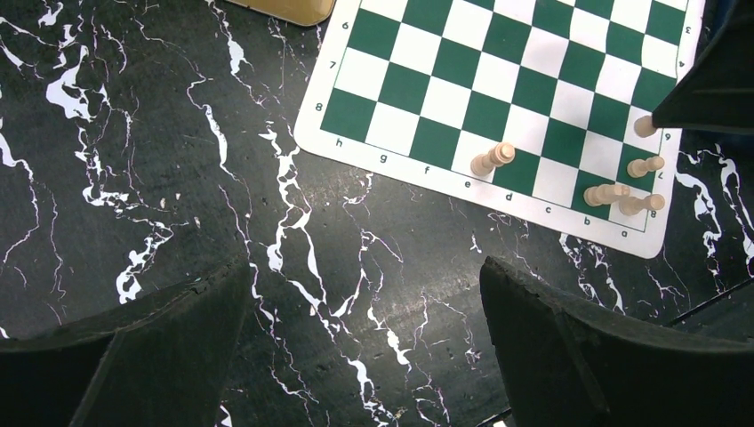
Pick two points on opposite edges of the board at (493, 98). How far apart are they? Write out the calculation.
Real size: about 33.6 cm
Opposite edges: (313, 67), (679, 130)
Size in the image = sqrt((679 - 313)^2 + (130 - 67)^2) = 371 px
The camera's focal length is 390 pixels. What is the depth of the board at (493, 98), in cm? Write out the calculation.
Depth = focal length * real size / size in the image = 390 * 33.6 / 371 = 35.3 cm
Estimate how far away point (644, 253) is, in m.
0.335
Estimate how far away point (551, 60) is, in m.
0.339
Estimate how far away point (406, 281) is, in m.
0.305
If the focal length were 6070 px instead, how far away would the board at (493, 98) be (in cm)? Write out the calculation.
Depth = focal length * real size / size in the image = 6070 * 33.6 / 371 = 549.7 cm
